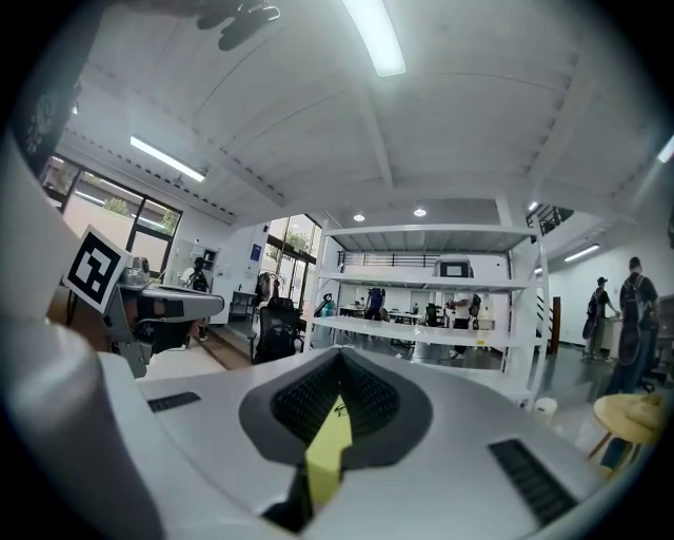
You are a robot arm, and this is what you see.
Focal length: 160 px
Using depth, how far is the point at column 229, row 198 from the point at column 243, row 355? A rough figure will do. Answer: My estimate is 3.0 metres.
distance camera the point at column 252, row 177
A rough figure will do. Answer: Looks like 2.1 metres.
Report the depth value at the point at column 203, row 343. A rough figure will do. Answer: It's roughly 2.1 metres from the lens.
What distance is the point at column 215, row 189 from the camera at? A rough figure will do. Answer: About 2.4 metres from the camera.
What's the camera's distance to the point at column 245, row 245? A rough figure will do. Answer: 4.0 metres.
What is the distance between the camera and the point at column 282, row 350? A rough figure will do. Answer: I'd say 1.8 metres.
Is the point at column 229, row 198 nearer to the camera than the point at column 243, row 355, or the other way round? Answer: Looks like the point at column 243, row 355.
